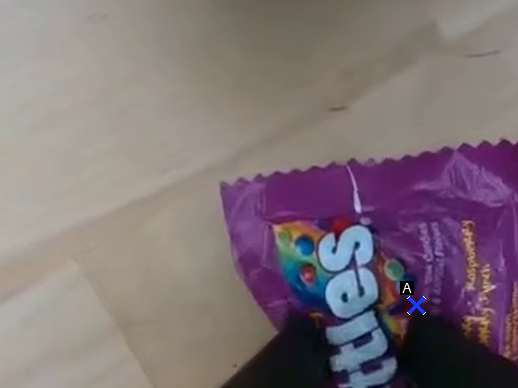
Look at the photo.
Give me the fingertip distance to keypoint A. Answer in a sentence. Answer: I estimate 0.8 inches.
